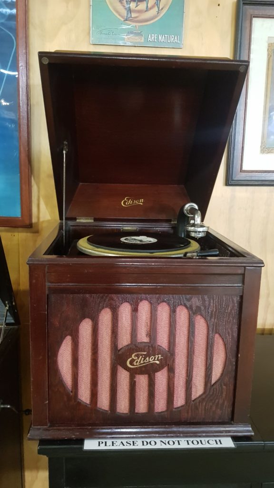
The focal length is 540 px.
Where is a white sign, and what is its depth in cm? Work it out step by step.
Location: (158, 443)
Edges: (84, 444), (232, 442)
Apparent span = sqrt((232 - 84)^2 + (444 - 442)^2) = 148 px
True span ≈ 28.3 cm
Distance = focal length * true span / apparent span = 540 * 28.3 / 148 = 103.3 cm
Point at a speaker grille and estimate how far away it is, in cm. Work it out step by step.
Location: (141, 336)
Edges: (58, 363), (225, 350)
Apparent span = sqrt((225 - 58)^2 + (363 - 350)^2) = 168 px
True span ≈ 31.7 cm
Distance = focal length * true span / apparent span = 540 * 31.7 / 168 = 101.9 cm
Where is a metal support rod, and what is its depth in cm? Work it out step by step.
Location: (63, 189)
Edges: (63, 250), (64, 140)
Apparent span = sqrt((64 - 63)^2 + (250 - 140)^2) = 110 px
True span ≈ 25.4 cm
Distance = focal length * true span / apparent span = 540 * 25.4 / 110 = 124.7 cm
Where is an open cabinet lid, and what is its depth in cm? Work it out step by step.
Location: (136, 130)
Edges: (50, 145), (234, 113)
Apparent span = sqrt((234 - 50)^2 + (145 - 113)^2) = 187 px
True span ≈ 45.9 cm
Distance = focal length * true span / apparent span = 540 * 45.9 / 187 = 132.5 cm
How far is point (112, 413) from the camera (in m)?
1.052
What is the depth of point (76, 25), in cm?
140.8
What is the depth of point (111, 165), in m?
1.413
